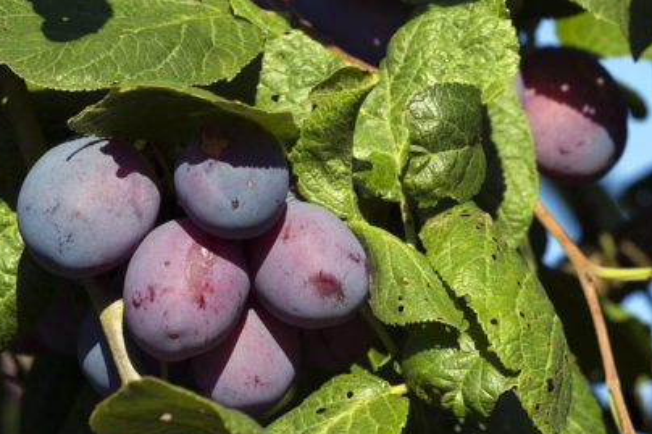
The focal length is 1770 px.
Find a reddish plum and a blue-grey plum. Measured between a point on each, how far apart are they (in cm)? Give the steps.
Reddish plum: pixel (184, 291), depth ≈ 46.0 cm
Blue-grey plum: pixel (87, 205), depth ≈ 46.7 cm
Offset in the image plane ≈ 3.4 cm
Depth offset = 46.7 - 46.0 = 0.7 cm
Total distance = sqrt(offset in the image plane^2 + depth offset^2) = sqrt(3.4^2 + 0.7^2) = 3.5 cm
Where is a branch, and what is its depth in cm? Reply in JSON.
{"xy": [599, 325], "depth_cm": 57.8}
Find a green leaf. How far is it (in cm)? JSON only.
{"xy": [113, 29], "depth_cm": 50.2}
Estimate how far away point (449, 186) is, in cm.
50.3
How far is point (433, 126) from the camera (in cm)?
49.7
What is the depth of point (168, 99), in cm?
46.1
